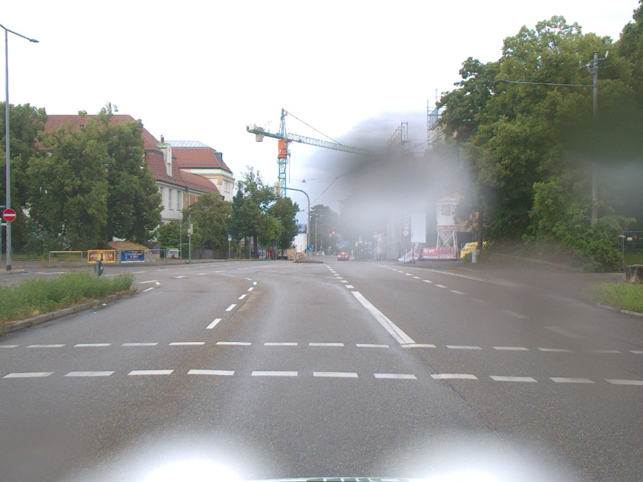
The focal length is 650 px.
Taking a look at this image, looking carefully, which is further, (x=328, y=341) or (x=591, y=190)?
(x=591, y=190)

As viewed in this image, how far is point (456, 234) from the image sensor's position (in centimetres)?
7240

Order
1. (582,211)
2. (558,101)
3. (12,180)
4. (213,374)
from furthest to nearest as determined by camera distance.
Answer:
(12,180) > (558,101) > (582,211) > (213,374)

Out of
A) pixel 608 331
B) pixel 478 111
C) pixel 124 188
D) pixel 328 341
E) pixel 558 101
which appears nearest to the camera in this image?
pixel 328 341

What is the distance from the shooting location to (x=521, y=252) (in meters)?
39.9

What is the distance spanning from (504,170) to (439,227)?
33.6m

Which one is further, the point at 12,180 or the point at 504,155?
the point at 12,180

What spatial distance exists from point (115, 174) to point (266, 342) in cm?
5532

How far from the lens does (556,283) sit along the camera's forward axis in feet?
84.4

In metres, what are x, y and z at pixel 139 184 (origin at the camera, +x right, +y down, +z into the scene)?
(-16.24, -4.83, 57.87)

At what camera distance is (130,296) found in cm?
1850

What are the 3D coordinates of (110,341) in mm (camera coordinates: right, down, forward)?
(-3267, 1485, 10078)

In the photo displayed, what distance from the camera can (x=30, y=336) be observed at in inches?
427

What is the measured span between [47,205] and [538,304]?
4967 centimetres

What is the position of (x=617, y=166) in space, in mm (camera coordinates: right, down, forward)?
(18216, -4393, 39763)

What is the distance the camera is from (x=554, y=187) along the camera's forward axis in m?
35.0

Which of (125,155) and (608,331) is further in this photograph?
(125,155)

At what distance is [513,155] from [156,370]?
3330 centimetres

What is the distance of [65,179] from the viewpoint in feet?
161

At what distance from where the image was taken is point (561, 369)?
8.01 metres

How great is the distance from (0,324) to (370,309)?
25.1ft

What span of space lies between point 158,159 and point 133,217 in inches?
894

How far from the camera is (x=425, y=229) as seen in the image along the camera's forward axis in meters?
71.8
